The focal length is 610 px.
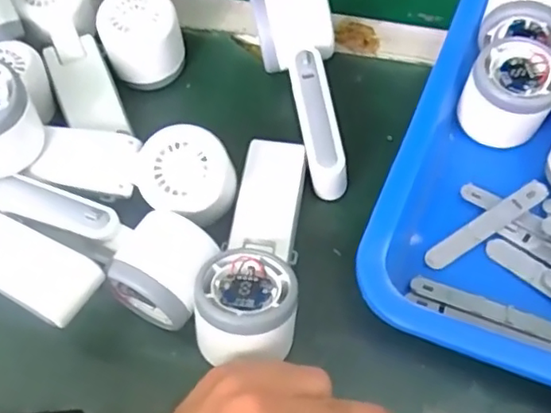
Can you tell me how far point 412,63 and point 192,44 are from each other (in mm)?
176

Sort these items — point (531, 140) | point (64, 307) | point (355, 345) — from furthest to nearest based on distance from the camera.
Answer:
point (531, 140) > point (355, 345) > point (64, 307)

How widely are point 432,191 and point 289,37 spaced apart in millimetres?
150

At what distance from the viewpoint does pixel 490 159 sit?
0.441m

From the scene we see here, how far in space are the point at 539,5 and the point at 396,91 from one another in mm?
113

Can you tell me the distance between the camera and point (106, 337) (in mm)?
381

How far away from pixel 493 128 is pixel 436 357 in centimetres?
17.7

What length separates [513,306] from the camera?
0.378m

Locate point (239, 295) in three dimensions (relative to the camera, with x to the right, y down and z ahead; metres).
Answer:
(-0.020, 0.050, 0.334)

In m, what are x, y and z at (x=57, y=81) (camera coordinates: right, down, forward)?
(-0.161, -0.092, 0.454)

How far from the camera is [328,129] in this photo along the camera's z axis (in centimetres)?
41.0

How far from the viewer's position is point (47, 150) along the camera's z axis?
409 mm

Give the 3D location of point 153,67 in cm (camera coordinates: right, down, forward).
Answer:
(-9.2, -10.3, 46.4)

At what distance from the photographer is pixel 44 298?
1.128ft

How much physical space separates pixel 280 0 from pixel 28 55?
182 mm

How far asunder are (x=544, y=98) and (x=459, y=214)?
9.0cm

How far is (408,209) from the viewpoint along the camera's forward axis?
1.376 feet

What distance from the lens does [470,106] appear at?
0.445 meters

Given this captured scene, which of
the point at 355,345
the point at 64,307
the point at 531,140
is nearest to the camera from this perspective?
the point at 64,307

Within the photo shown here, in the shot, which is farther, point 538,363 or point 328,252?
point 328,252

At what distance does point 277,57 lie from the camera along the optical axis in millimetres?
456

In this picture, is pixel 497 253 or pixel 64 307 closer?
pixel 64 307
